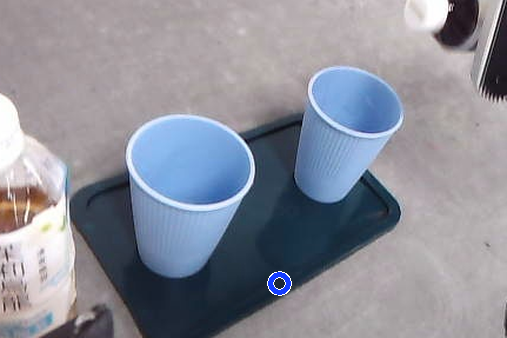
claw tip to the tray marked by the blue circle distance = 12.6 inches
